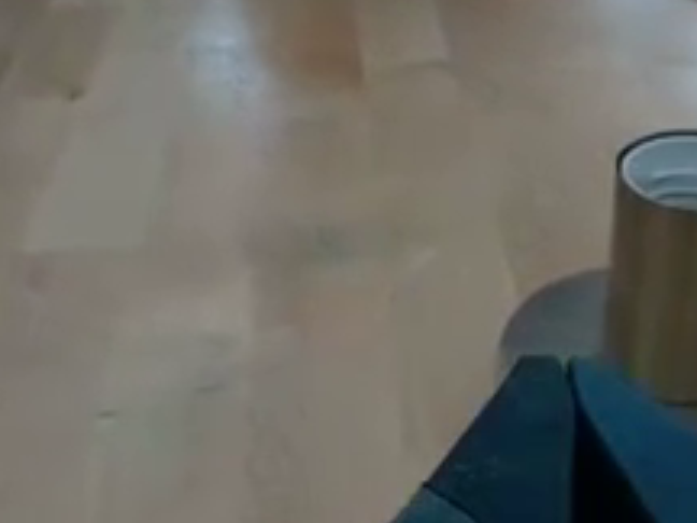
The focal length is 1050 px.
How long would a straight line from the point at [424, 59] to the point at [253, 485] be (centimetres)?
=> 28.4 centimetres
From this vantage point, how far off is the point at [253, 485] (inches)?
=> 11.3 inches
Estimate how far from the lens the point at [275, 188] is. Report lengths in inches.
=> 16.5 inches
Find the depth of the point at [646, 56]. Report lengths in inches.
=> 19.7 inches
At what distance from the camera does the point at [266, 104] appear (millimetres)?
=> 483 millimetres
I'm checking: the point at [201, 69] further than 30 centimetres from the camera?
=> Yes
